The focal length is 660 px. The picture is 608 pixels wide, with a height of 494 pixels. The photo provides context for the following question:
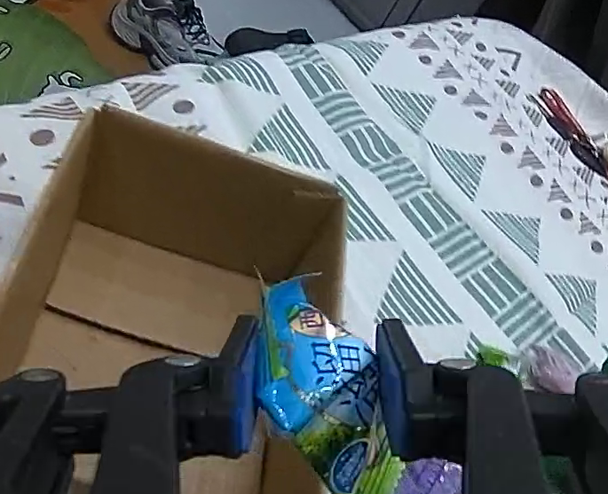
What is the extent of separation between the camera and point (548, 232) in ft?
2.013

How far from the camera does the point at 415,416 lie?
10.6 cm

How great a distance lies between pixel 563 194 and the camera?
26.40 inches

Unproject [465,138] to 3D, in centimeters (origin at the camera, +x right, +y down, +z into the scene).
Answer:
(16.4, -10.9, 65.4)

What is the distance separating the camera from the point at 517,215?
612 mm

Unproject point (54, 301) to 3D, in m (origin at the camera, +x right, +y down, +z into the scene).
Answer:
(-0.147, 0.035, 0.371)

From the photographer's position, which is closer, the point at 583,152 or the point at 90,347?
the point at 90,347

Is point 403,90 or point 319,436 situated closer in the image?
point 319,436

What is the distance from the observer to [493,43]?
0.810 metres

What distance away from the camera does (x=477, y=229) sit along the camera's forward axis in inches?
22.66

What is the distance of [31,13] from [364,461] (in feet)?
4.231

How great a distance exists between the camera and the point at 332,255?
1.193ft

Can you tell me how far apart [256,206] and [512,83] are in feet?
1.611

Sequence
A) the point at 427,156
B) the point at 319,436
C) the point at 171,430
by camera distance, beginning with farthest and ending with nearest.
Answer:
1. the point at 427,156
2. the point at 319,436
3. the point at 171,430

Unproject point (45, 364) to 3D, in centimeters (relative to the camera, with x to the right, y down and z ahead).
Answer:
(-14.3, 6.8, 34.7)

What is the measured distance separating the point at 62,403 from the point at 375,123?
0.546m

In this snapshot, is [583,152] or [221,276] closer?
[221,276]

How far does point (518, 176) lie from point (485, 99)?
11.7 centimetres

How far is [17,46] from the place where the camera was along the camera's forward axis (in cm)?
111.5

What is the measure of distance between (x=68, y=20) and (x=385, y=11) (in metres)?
0.823

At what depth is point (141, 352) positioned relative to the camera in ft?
1.240

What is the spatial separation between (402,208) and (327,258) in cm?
20.1

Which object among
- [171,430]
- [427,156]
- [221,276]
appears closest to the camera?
[171,430]
